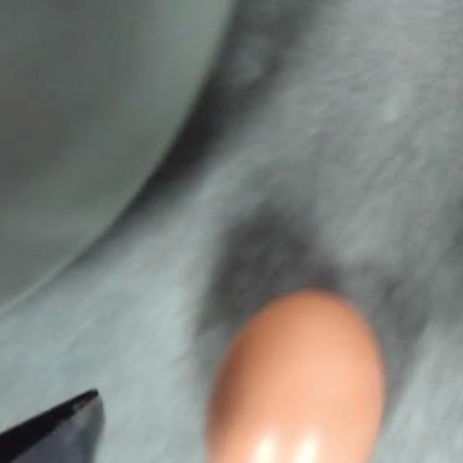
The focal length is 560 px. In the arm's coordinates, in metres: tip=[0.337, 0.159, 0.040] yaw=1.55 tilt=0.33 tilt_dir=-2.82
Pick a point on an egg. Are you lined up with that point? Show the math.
Egg: at (295, 412)
Going straight down, the gripper lands at: (307, 406)
Gap right in the picture ≈ -0.002 m
Gap up in the picture ≈ 0.001 m
Picture right, in the arm's axes = (cos(yaw), sin(yaw)) = (cos(1.55), sin(1.55)) = (0.021, 1.000)
Picture up, in the arm's axes = (-sin(yaw), cos(yaw)) = (-1.000, 0.021)
Move = gap right × picture right + gap up × picture up = -0.002 × (0.021, 1.000) + 0.001 × (-1.000, 0.021) = (-0.001, -0.002) m
Goal = tip + move = (0.337, 0.159) + (-0.001, -0.002) = (0.336, 0.157) m
Length of the move = √((-0.001)² + (-0.002)²) = 0.002 m
Lined up (within 0.02 m)? 0.002 < 0.02, so yes
